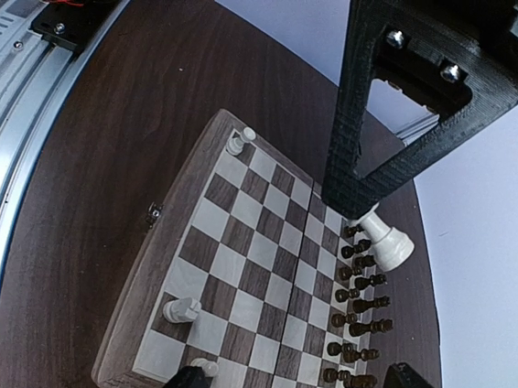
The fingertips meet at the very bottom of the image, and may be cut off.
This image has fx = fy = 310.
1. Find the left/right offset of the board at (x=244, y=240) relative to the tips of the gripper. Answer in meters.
0.044 m to the left.
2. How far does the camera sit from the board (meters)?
~0.283 m.
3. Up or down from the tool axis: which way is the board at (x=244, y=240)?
Down.
